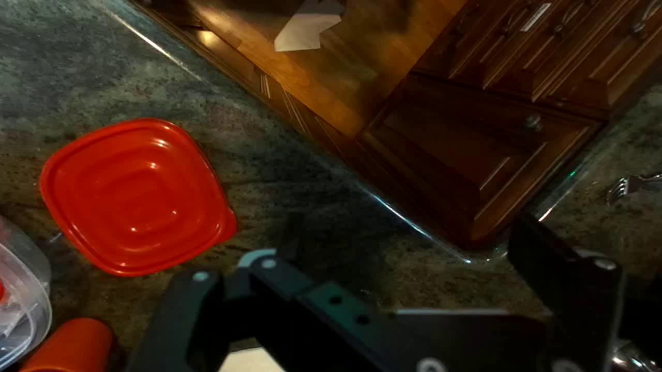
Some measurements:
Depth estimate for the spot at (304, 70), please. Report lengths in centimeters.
Somewhere near 154.2 centimeters.
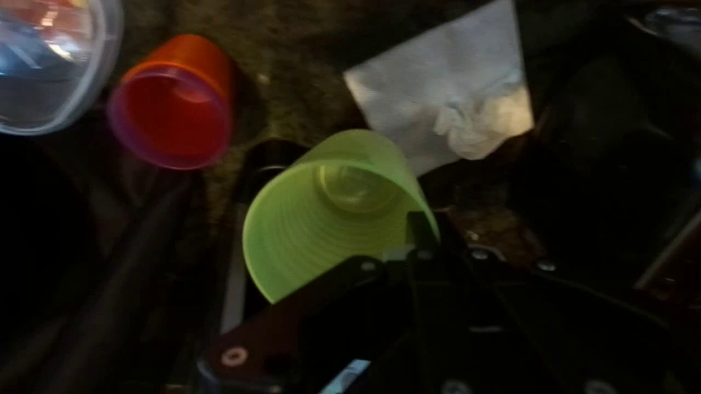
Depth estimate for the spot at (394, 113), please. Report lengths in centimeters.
Somewhere near 40.6 centimeters.
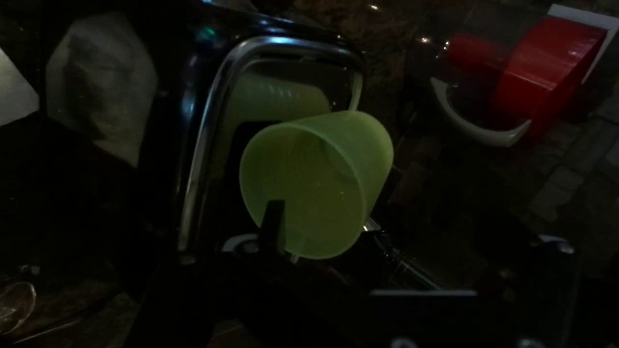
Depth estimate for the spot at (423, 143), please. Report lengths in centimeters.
Somewhere near 78.3 centimeters.
